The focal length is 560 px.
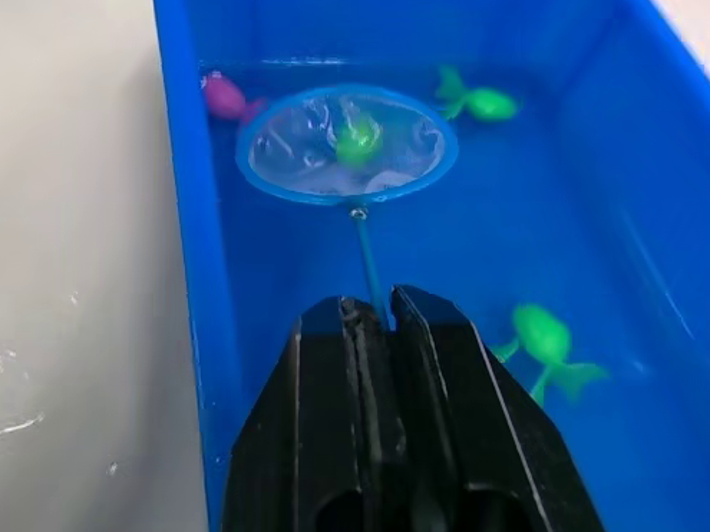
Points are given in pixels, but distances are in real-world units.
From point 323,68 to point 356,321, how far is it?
0.20 metres

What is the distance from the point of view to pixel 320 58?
0.26 m

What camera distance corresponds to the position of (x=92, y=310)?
0.689ft

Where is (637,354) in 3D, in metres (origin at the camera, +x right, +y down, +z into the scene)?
(0.112, 0.036, 0.229)

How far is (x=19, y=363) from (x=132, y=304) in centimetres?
4.3

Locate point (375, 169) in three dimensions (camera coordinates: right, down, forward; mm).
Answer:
(6, -32, 190)

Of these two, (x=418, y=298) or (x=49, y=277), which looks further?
(x=49, y=277)

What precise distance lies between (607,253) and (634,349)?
45 millimetres

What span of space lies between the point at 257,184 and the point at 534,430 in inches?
5.20

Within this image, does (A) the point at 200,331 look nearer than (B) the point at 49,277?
Yes

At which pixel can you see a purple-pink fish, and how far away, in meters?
(223, 93), 0.235 meters

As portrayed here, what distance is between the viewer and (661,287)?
0.773ft

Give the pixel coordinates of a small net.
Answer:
(346, 144)

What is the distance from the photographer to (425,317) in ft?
0.25

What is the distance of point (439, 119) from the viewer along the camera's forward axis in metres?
0.20

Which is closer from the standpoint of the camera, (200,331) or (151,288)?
(200,331)

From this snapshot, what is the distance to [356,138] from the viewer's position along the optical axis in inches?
7.75

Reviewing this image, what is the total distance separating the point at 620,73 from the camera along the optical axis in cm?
24.9

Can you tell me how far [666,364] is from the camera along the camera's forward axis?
9.00 inches
